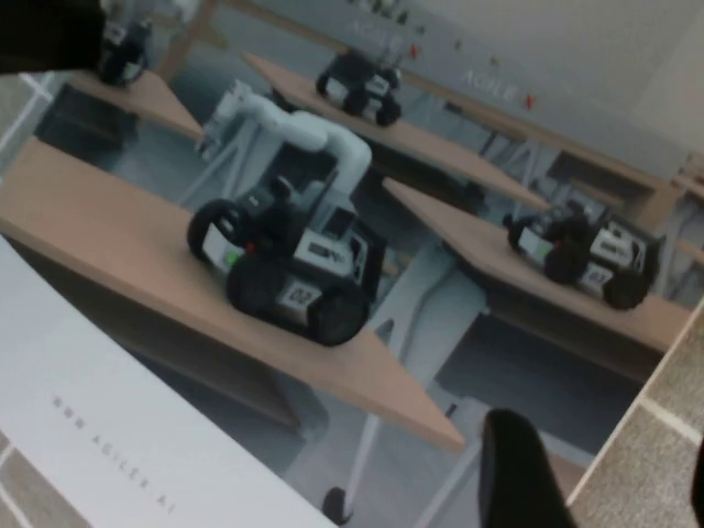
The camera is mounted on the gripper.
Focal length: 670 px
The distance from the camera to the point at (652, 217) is 6.1 inches.
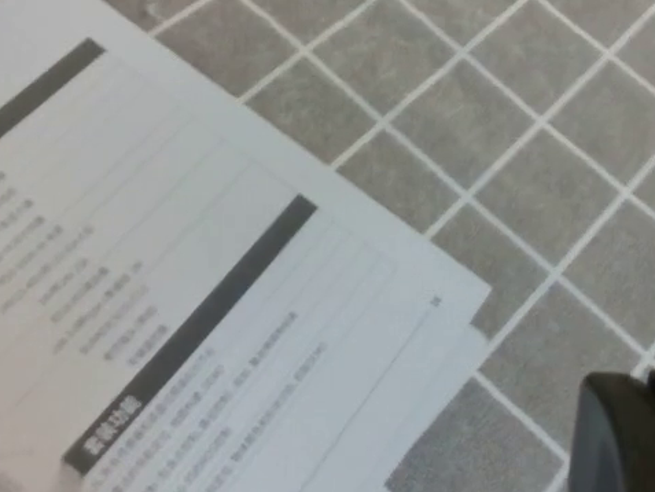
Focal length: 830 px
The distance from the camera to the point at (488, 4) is 14.2 inches.
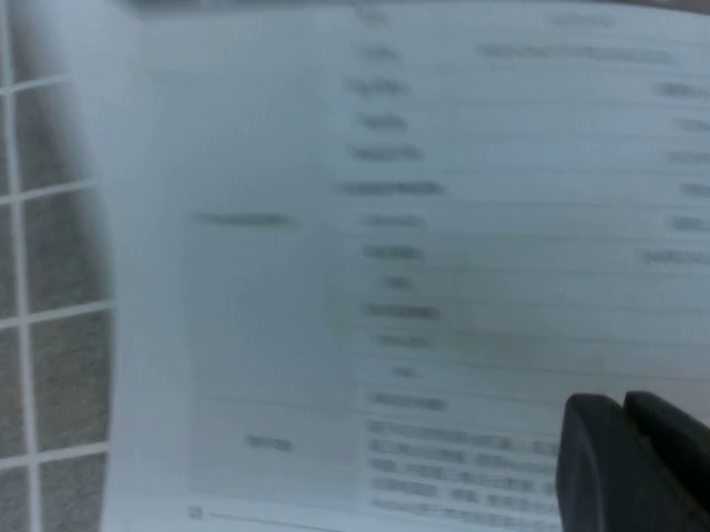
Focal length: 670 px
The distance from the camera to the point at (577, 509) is 4.0 inches.
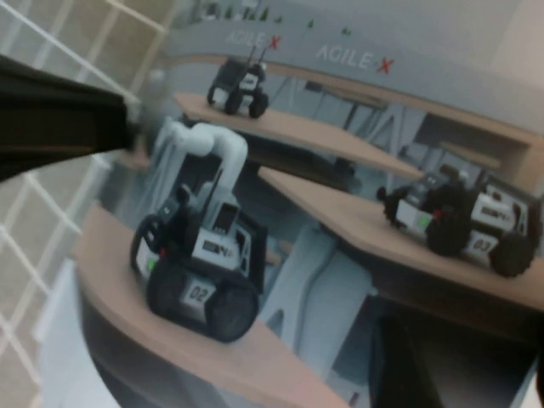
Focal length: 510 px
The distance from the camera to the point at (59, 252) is 11.2 inches.
